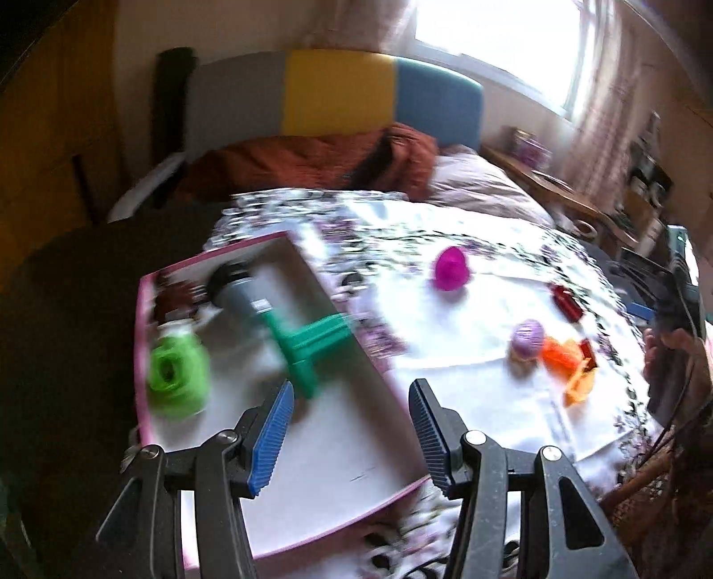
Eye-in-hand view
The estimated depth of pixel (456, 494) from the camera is 61 mm.
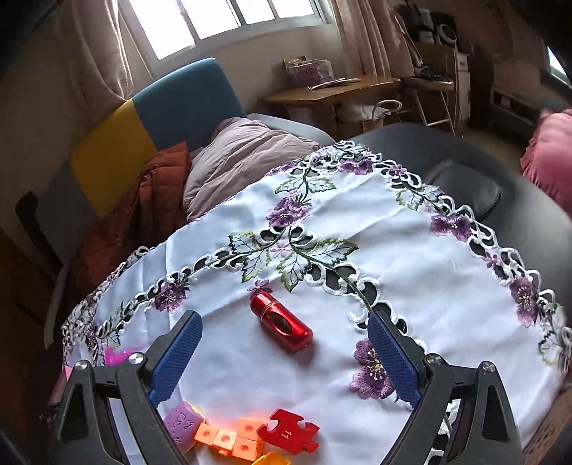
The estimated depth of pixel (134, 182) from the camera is 677 mm.
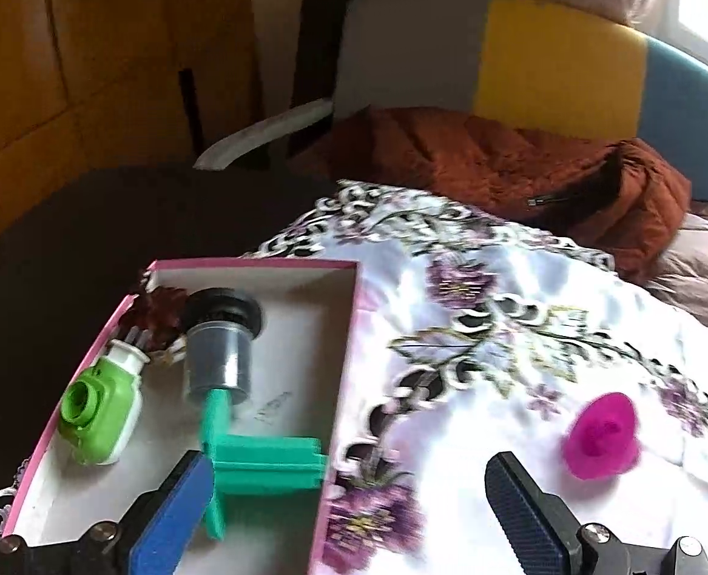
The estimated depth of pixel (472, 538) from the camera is 152 mm.
